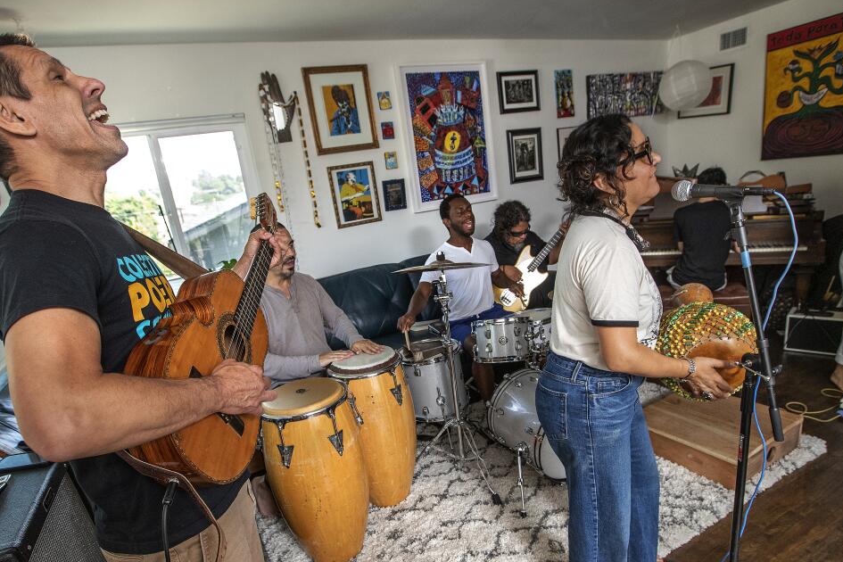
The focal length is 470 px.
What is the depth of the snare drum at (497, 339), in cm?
248.2
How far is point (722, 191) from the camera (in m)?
1.115
